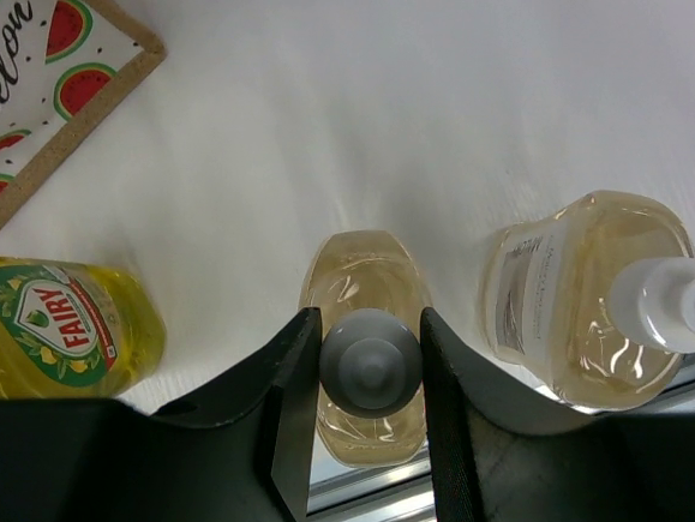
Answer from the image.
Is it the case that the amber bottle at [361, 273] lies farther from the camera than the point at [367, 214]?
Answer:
no
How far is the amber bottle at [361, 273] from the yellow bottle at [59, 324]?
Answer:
approximately 16.5 centimeters
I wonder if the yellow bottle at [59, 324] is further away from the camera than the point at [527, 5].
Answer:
no
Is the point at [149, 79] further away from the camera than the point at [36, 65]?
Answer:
yes
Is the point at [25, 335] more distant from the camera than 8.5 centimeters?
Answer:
yes
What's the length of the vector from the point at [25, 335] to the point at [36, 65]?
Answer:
approximately 17.0 centimeters
